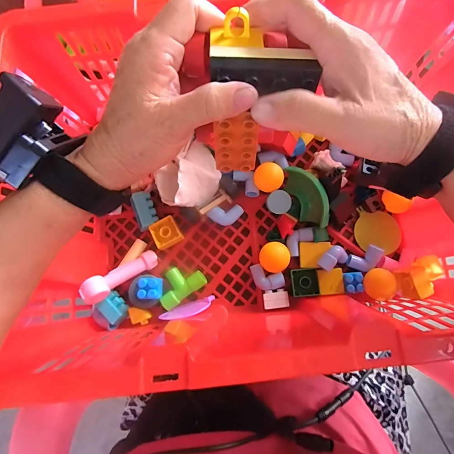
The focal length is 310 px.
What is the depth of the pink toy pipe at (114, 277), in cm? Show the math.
Opposite edges: (81, 297), (155, 253)
Physical span: about 10.4 cm
Span in pixels = sqrt((155 - 81)^2 + (297 - 253)^2) = 86 px
Depth = focal length * physical span / span in pixels = 310 * 10.4 / 86 = 37.5 cm
